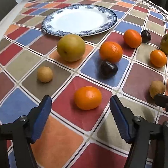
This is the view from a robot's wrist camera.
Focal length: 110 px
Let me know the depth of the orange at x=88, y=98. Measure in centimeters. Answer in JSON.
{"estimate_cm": 12.7}
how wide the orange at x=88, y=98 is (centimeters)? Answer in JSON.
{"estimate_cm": 3.6}
